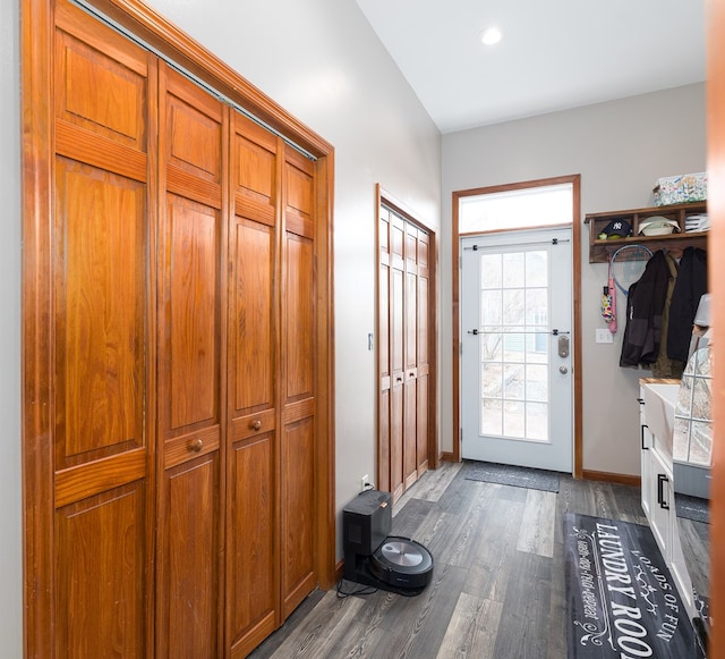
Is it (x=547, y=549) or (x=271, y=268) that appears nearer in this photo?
(x=271, y=268)

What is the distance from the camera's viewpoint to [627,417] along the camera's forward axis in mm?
3465

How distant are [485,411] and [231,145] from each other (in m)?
3.22

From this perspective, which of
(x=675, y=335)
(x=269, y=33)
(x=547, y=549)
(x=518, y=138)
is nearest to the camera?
(x=269, y=33)

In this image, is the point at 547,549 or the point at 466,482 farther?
the point at 466,482

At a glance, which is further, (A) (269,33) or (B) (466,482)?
(B) (466,482)

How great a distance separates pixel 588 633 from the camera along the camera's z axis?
5.90 feet

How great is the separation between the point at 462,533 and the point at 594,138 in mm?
3211

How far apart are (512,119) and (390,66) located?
57.2 inches

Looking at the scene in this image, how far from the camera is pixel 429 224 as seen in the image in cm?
372

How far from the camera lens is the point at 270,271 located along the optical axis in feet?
5.85

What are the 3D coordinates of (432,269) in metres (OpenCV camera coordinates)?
(0.62, -0.54, 3.89)

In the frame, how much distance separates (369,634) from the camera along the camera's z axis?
70.6 inches

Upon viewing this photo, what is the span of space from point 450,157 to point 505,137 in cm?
50

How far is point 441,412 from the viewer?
4.08m

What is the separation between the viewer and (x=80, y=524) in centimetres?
109

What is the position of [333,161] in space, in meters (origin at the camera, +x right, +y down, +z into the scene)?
(-0.14, -0.83, 2.15)

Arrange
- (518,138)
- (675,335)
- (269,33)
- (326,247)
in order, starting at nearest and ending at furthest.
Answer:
(269,33)
(326,247)
(675,335)
(518,138)

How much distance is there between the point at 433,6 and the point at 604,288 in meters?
2.38

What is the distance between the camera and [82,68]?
3.59 feet

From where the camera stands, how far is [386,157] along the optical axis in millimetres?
2834

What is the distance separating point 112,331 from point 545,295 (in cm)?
345

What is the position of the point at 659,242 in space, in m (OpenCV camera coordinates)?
(2.24, -0.66, 3.28)
